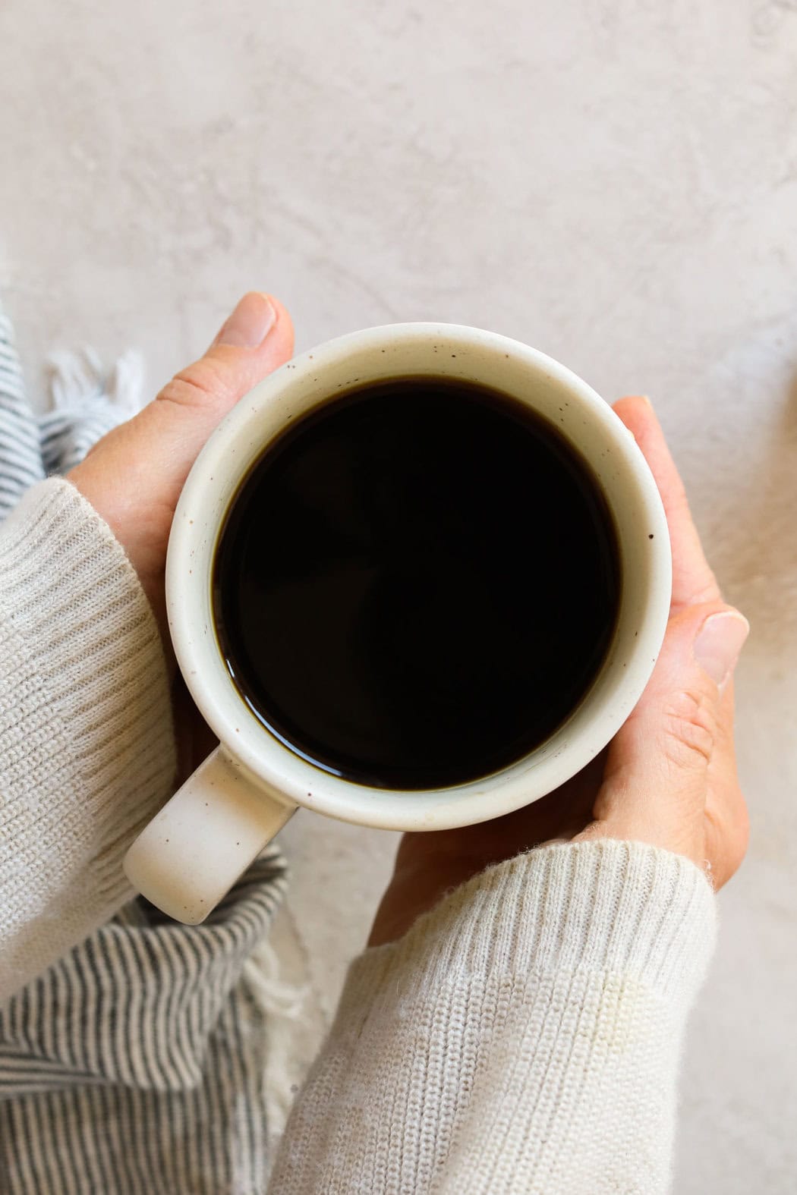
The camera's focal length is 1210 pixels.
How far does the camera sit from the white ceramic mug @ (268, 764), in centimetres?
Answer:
20.5 cm
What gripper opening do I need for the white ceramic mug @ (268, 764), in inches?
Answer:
3.3 in
